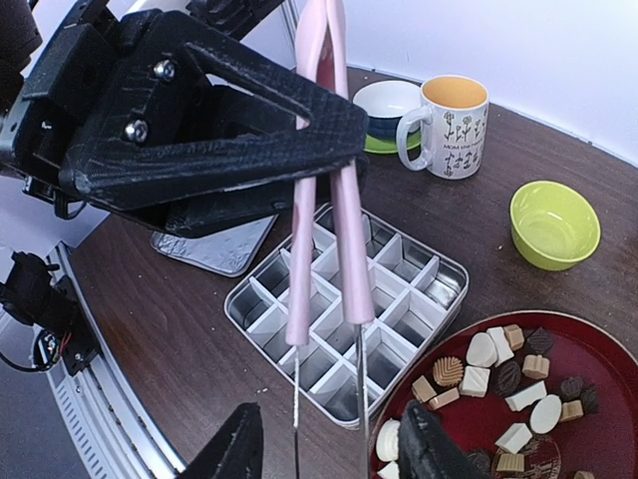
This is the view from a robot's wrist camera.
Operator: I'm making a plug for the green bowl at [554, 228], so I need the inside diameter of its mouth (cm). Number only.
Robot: 11
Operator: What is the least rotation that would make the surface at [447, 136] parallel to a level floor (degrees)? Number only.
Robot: 90
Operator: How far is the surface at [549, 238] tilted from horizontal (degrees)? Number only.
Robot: 5
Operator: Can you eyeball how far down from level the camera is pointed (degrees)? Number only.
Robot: 52
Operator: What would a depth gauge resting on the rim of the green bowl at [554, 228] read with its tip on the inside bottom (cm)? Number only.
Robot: 4
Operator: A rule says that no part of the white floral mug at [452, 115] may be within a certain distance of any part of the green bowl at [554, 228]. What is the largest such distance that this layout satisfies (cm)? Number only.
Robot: 8
